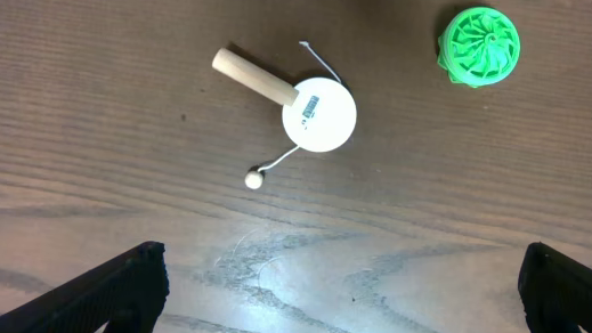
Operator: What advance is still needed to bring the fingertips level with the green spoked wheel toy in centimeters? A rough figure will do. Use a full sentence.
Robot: Measured along the approach axis, the fingertips are short of the green spoked wheel toy by 17 centimetres.
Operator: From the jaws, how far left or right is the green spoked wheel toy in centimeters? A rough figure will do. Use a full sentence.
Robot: Relative to the jaws, the side-to-side position of the green spoked wheel toy is 9 centimetres to the right.
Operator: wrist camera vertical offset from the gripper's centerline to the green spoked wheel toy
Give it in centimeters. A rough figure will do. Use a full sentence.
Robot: On the wrist cam picture, the green spoked wheel toy is away from where the fingers aim, vertically, by 2 centimetres up.
